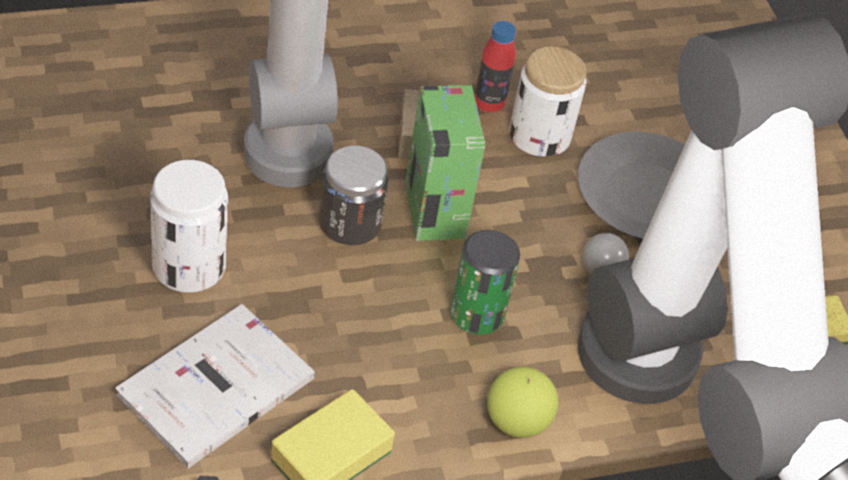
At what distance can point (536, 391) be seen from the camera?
1708 mm

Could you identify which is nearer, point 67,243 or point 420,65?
point 67,243

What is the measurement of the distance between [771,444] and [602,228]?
0.638m

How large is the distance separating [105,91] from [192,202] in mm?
369

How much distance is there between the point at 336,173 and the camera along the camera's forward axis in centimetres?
183.7

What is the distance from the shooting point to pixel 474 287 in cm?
177.2

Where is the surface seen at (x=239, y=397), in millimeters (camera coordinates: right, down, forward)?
(-205, 175, 1727)

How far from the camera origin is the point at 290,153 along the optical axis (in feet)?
6.356

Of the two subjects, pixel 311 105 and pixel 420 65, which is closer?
pixel 311 105

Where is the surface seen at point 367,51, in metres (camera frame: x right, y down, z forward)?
(-0.077, -0.258, 2.131)

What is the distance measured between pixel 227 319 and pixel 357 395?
0.190 meters

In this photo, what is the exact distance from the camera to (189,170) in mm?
1758

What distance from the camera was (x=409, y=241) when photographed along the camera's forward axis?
6.299 ft

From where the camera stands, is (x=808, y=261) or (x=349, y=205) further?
(x=349, y=205)

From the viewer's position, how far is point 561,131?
2004 millimetres

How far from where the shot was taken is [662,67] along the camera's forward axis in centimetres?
218.0

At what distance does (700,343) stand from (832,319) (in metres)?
0.182

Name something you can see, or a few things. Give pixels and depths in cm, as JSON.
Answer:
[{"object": "jar", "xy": [547, 101], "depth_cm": 195.8}, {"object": "ball", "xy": [604, 251], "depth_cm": 187.6}]
